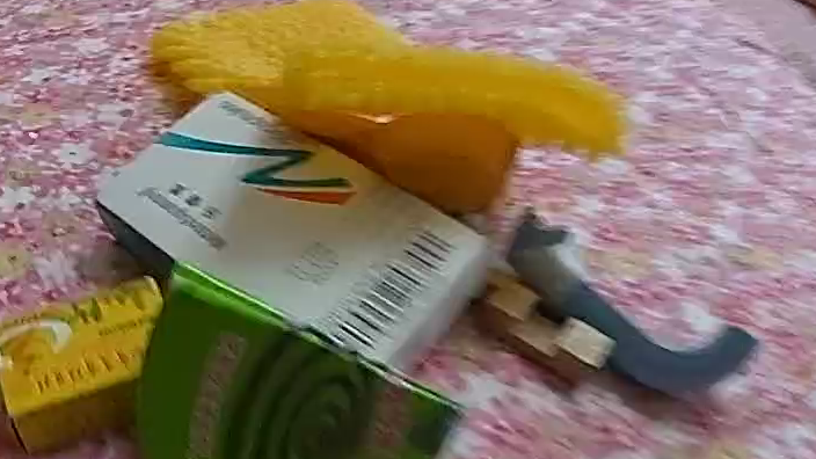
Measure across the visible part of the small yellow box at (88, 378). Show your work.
Physical size ≈ 3.1 cm
Edge pixels: (66, 302), (105, 434)
Size in pixels = √((105 - 66)² + (434 - 302)²) = 138 px
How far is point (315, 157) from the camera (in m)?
0.175
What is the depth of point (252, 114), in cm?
18.5
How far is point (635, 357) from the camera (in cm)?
17.0
